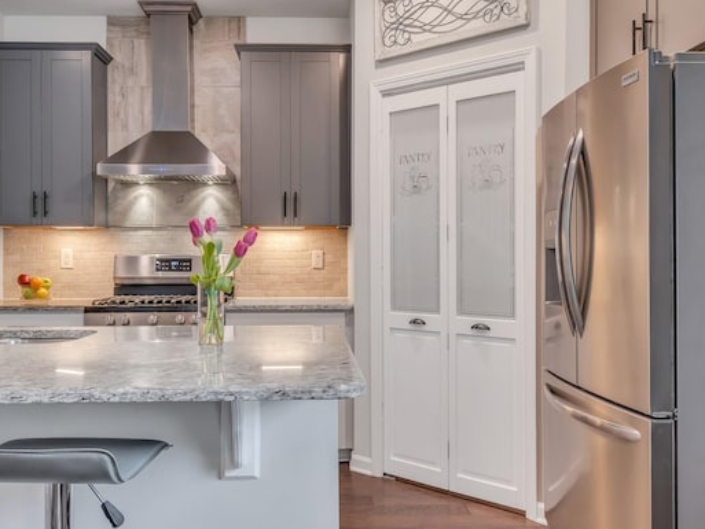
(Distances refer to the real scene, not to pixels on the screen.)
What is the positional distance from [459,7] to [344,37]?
1248 millimetres

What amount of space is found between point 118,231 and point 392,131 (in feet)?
6.62

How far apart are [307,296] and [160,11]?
2.08 metres

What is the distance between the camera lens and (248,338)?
1.99m

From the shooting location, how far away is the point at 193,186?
422 centimetres

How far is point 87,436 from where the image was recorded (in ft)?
5.13

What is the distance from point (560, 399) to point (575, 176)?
0.84 meters

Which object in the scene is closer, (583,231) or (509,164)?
(583,231)

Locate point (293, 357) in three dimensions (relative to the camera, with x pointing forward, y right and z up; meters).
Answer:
(1.58, -0.15, -0.24)

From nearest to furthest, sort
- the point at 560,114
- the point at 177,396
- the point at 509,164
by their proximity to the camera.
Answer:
the point at 177,396 → the point at 560,114 → the point at 509,164

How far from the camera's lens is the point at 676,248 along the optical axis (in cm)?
186

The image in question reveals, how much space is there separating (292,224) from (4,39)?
233cm

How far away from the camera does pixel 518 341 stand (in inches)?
117

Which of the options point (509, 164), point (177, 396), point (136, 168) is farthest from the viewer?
point (136, 168)

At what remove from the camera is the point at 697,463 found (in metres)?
1.85

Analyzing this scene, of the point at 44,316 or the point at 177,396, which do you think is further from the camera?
the point at 44,316

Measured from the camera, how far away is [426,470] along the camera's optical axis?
329cm

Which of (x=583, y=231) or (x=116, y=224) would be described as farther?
(x=116, y=224)

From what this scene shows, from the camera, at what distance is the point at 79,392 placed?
1.20 meters

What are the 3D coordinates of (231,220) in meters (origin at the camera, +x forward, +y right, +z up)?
(4.22, -0.82, 0.30)

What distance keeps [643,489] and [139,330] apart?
69.0 inches

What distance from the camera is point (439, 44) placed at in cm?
325

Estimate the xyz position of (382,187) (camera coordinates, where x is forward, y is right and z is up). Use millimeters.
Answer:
(3472, 165, 423)
